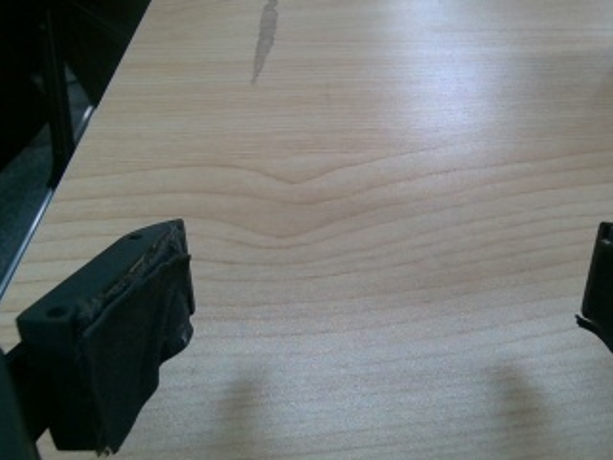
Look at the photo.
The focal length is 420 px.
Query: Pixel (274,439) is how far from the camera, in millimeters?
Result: 103 mm.
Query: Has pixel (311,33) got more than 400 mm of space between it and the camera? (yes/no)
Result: No.
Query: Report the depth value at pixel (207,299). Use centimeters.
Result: 12.9 cm.
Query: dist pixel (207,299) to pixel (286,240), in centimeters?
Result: 3.1 cm.
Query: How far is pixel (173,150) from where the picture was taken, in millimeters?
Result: 172 mm.
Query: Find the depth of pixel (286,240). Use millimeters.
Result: 140 mm.
